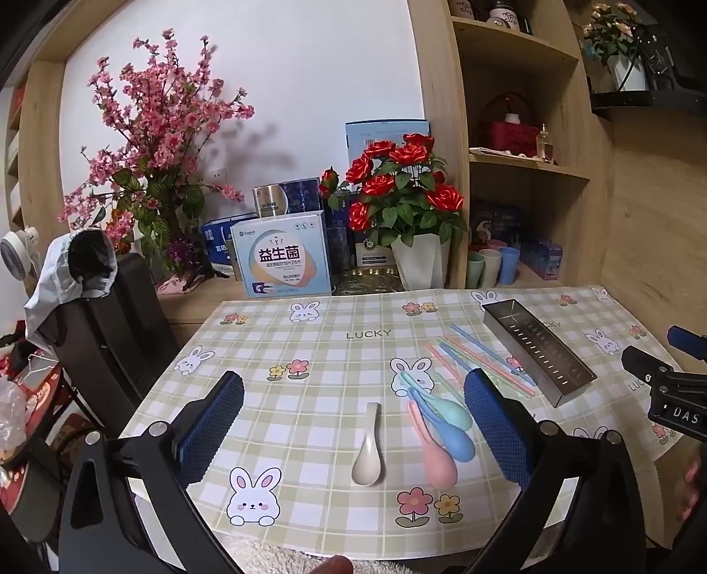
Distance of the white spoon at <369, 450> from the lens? 12.2 inches
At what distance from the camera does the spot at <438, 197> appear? 20.5 inches
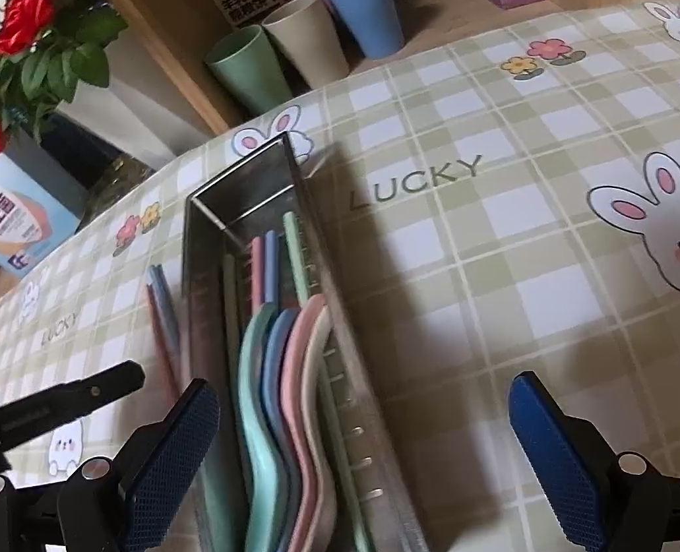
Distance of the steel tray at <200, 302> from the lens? 9.5 inches
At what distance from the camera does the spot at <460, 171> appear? 9.7 inches
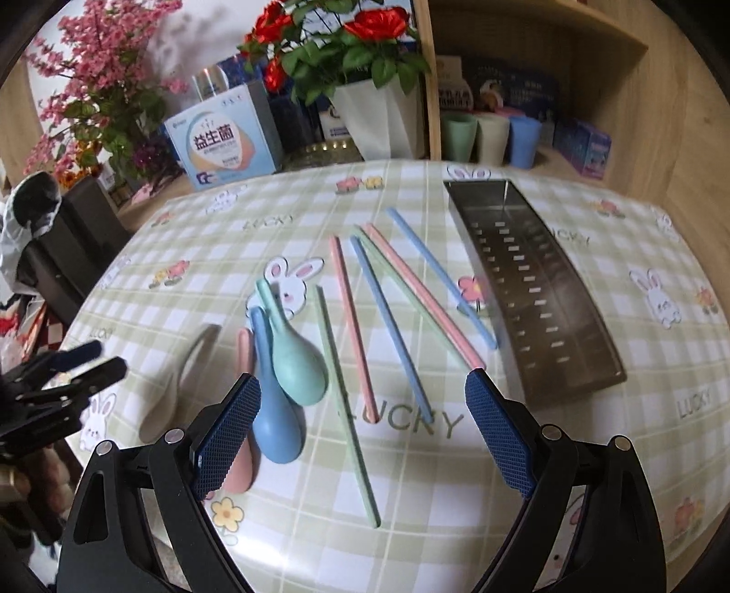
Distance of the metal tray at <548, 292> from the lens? 9.4 inches
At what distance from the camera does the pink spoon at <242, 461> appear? 6.9 inches
